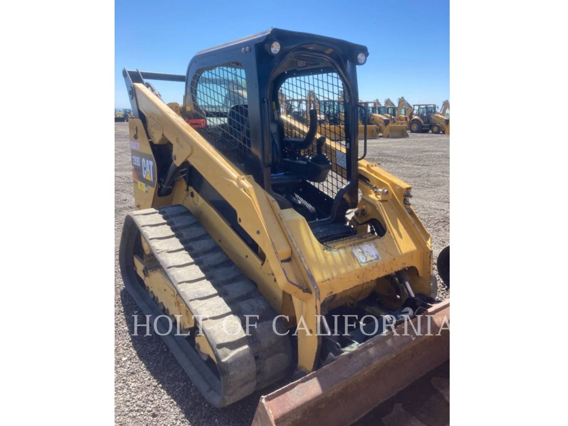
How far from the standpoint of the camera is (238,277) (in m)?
2.49

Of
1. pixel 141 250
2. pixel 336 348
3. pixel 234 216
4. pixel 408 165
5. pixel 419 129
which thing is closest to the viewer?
pixel 336 348

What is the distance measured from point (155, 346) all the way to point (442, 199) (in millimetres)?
5752

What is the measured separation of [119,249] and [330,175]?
1931 mm

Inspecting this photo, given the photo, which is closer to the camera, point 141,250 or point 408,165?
point 141,250

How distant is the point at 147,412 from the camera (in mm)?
2269

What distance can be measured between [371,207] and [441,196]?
497 cm

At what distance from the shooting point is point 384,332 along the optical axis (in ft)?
7.14

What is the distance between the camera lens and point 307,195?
3320mm

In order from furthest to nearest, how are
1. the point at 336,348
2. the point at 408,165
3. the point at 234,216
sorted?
the point at 408,165, the point at 234,216, the point at 336,348

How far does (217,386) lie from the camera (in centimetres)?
226

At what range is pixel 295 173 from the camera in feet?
10.2

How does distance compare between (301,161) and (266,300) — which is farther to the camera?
(301,161)

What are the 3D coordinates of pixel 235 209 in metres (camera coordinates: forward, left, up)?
(2.44, 0.30, 0.02)

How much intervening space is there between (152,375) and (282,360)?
928 millimetres

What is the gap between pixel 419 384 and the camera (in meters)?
2.22

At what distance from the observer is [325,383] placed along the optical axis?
6.10 feet

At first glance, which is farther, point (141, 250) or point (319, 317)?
point (141, 250)

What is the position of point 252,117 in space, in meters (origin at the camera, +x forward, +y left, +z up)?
(2.53, 0.20, 0.61)

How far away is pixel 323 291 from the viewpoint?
2.19 metres

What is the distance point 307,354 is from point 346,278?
1.57 ft

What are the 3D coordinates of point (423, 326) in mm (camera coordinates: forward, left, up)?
(2229, -787, -640)

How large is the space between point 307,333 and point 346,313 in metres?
0.74
